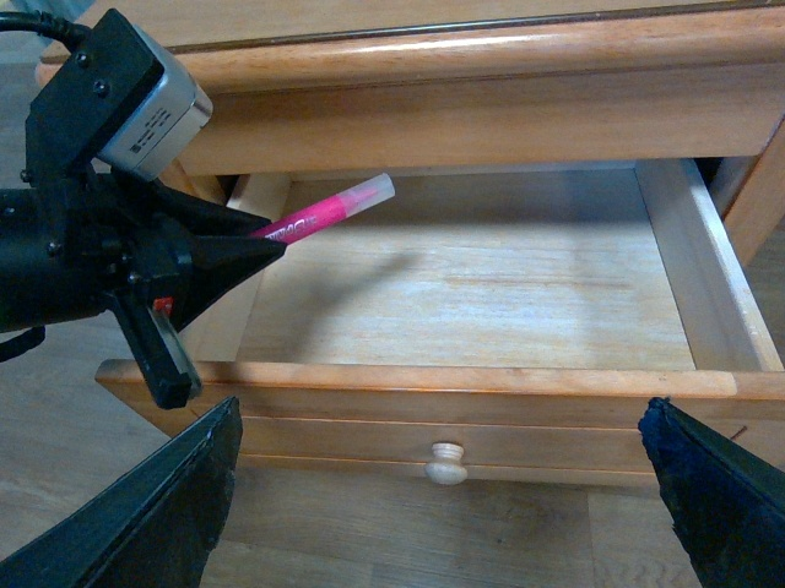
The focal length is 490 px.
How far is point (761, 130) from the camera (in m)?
0.278
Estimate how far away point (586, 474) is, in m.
0.306
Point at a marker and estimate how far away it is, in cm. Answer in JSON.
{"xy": [325, 211], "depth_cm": 29.5}
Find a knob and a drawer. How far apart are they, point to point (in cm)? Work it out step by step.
Knob: pixel (447, 463), depth ≈ 27.1 cm
Drawer: pixel (491, 300), depth ≈ 38.5 cm
Difference in the image plane ≈ 10.2 cm
Depth difference = 38.5 − 27.1 = 11.4 cm
Total distance = √(difference in the image plane² + depth difference²) = √(10.2² + 11.4²) = 15.3 cm
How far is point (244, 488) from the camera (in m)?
0.620
